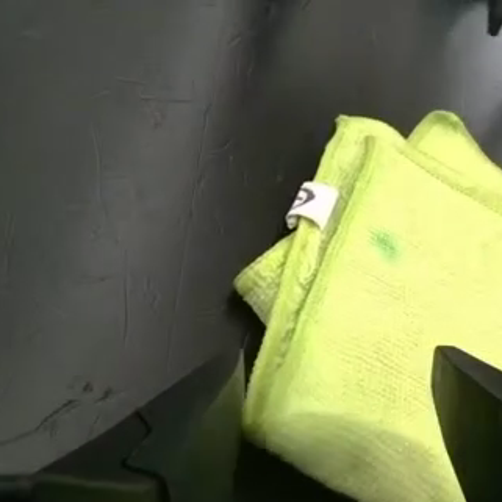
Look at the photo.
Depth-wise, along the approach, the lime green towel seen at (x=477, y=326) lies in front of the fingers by 57 millimeters.
